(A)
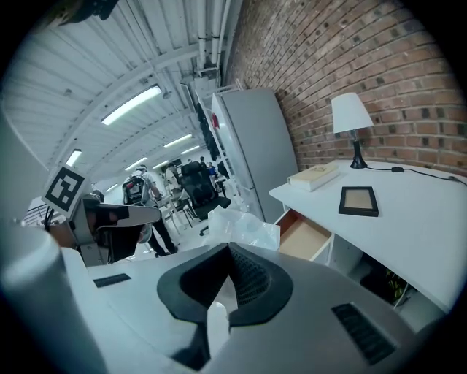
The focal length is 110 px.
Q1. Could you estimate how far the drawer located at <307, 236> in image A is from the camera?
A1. 47 cm.

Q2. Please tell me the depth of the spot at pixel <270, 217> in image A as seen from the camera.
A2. 102 cm.

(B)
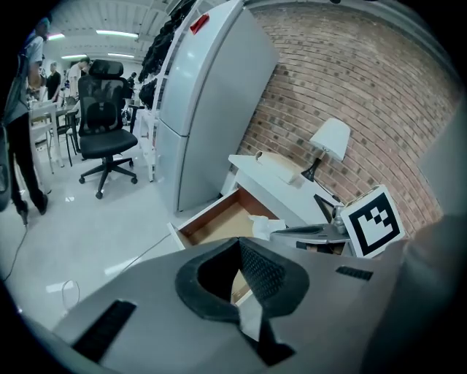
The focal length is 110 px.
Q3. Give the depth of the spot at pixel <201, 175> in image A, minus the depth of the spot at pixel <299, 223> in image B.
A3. 150 cm.

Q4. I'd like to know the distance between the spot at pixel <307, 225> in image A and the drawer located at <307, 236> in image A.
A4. 6 cm.

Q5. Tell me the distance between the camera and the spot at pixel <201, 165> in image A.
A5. 177 cm.

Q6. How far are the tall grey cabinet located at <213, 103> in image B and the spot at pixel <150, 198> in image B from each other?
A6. 94 cm.

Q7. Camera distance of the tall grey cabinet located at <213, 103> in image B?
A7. 51 cm.

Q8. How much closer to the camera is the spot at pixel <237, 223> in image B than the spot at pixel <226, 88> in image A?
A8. 75 cm.

